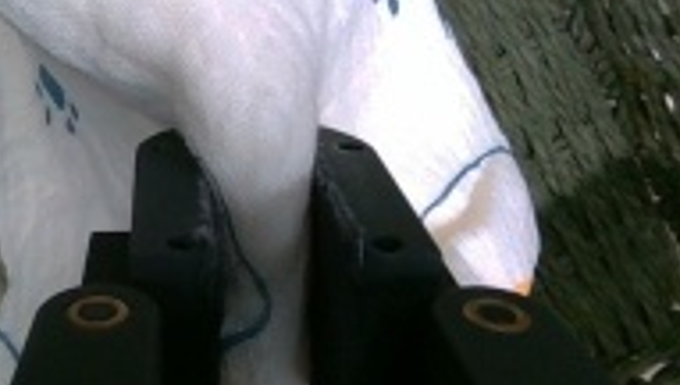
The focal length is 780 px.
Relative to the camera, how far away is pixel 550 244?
22.6 cm

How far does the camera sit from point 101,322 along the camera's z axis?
69 mm

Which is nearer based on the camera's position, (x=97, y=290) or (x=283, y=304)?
(x=97, y=290)

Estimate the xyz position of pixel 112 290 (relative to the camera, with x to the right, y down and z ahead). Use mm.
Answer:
(-22, 10, 74)

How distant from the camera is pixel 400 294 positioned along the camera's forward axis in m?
0.081

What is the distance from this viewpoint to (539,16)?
0.212 m

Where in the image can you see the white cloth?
(194, 19)

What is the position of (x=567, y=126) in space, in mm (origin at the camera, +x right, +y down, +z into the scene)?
(59, -18, 220)

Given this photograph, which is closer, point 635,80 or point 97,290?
point 97,290

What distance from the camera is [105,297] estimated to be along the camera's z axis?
73 millimetres

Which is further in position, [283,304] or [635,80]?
[635,80]

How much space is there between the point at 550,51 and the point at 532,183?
35 millimetres

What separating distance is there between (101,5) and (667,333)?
202 mm

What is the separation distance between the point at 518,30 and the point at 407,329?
0.476 feet

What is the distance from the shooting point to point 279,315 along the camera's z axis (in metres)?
0.096

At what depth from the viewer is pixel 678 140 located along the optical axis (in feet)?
0.669

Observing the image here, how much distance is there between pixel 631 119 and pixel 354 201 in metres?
0.147

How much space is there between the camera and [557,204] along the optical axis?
0.224 metres
